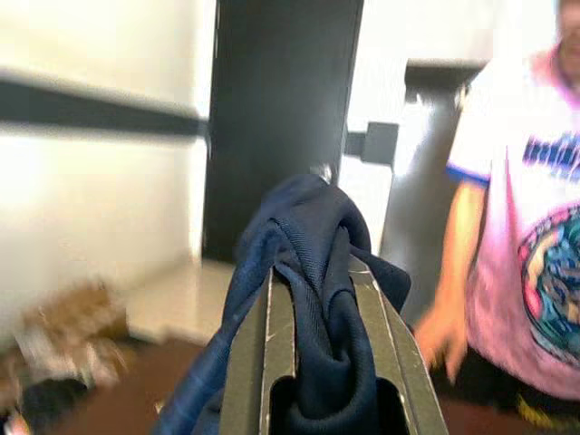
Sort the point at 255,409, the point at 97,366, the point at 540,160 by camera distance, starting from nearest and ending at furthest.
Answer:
1. the point at 255,409
2. the point at 540,160
3. the point at 97,366

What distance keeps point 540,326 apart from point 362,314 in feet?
2.459

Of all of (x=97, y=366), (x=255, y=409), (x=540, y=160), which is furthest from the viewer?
(x=97, y=366)

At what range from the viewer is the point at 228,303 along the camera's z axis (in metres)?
0.130

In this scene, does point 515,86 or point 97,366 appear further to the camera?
point 97,366

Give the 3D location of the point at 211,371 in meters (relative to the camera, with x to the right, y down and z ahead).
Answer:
(-0.025, 0.047, 0.113)

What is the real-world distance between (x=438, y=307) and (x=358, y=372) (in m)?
0.707

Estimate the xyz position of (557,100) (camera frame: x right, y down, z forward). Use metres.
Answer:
(0.440, -0.195, 0.614)

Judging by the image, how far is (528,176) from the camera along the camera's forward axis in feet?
2.102

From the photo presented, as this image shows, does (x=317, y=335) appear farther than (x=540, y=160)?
No

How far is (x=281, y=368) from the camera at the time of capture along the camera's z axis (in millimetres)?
69

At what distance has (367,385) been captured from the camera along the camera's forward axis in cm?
6.8

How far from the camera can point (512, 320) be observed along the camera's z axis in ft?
2.335

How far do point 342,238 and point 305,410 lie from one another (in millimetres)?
49

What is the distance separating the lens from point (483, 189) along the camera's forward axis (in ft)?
2.339

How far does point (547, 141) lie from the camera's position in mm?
621

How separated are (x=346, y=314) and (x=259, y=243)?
4.4 centimetres

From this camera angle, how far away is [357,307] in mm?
82

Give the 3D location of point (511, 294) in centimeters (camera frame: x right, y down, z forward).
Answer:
(41.2, 14.7, 69.8)

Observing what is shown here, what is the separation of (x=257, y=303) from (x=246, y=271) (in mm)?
37

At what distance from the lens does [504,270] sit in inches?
27.46

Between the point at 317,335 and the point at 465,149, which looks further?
the point at 465,149
